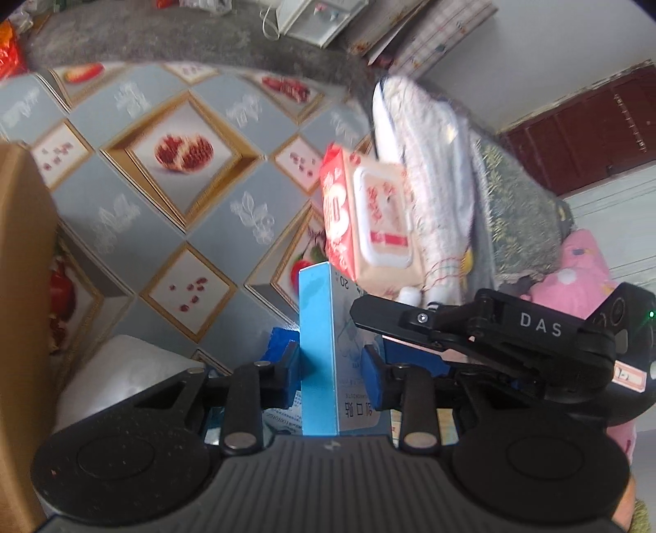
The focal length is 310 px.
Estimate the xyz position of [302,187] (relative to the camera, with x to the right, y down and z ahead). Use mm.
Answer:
(-34, -110, 352)

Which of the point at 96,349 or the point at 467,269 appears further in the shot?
the point at 467,269

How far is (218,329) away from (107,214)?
153 mm

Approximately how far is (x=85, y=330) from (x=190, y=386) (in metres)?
0.198

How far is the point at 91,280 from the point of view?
0.205 metres

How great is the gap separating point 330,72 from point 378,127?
1.032 meters

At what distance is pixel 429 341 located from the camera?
0.137 metres

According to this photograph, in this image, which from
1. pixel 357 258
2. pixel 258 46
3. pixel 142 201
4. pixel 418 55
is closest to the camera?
pixel 142 201

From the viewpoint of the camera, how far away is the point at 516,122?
7.106 feet

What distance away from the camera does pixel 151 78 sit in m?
0.261

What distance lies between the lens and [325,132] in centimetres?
39.4

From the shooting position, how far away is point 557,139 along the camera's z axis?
6.159 feet

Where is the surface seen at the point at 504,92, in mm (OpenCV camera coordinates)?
(1375, -1490, 1802)

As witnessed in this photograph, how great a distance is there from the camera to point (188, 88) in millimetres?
289

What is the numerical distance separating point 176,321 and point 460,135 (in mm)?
511

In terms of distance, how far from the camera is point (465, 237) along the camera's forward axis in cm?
39.6

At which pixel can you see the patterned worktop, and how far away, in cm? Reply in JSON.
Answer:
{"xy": [135, 213], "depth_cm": 23.8}

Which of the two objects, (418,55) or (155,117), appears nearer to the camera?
(155,117)
